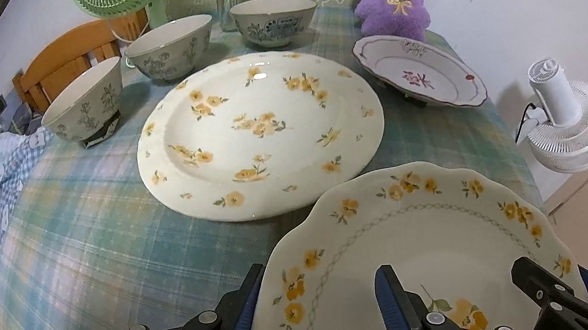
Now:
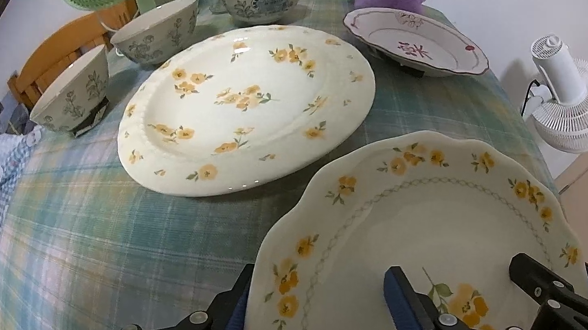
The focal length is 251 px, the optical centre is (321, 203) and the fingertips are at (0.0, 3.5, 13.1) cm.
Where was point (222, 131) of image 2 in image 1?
[241, 157]
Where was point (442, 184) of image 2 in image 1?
[436, 209]
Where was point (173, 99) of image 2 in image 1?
[190, 120]
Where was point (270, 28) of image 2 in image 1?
[284, 55]
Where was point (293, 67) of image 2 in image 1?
[306, 96]
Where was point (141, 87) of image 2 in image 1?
[159, 106]
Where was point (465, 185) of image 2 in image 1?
[457, 209]
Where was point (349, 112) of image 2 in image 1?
[362, 148]
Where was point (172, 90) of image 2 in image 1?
[189, 111]
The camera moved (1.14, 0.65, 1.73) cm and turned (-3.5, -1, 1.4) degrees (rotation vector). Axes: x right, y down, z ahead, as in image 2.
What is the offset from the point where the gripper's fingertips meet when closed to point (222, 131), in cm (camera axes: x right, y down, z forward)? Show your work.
In image 1: (241, 157)
Lens distortion: too large to triangulate
Depth by eye ≈ 16.7 cm
Right of the camera ≈ -7.2 cm
Down from the camera ≈ -5.2 cm
From the fingertips = (right, down, depth) − fingertips = (-7.2, -5.2, 16.7) − (0.0, 3.5, 13.1) = (-7.2, -8.7, 3.6) cm
Between the fingers? no
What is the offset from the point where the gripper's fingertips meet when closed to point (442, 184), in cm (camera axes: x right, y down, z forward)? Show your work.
In image 1: (436, 209)
Lens distortion: too large to triangulate
Depth by eye ≈ 14.1 cm
Right of the camera ≈ 7.4 cm
Down from the camera ≈ -1.2 cm
From the fingertips = (right, down, depth) − fingertips = (7.4, -1.2, 14.1) − (0.0, 3.5, 13.1) = (7.4, -4.7, 1.0) cm
Between the fingers? no
